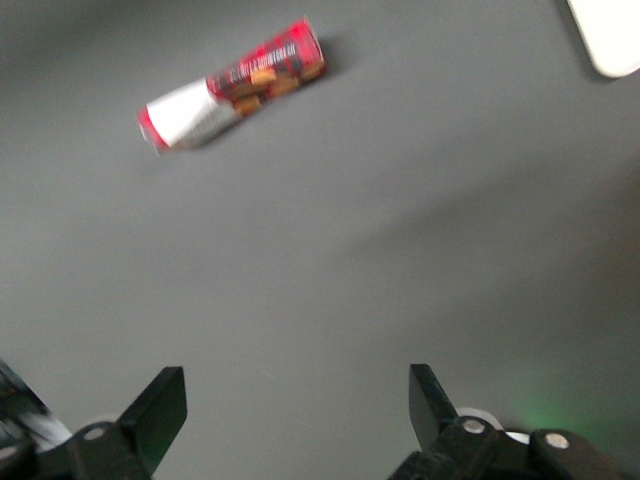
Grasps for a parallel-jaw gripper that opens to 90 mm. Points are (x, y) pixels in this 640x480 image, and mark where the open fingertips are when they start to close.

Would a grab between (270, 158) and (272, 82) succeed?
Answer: No

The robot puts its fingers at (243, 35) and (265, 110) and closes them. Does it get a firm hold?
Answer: Yes

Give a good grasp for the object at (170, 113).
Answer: [[199, 62], [260, 113]]

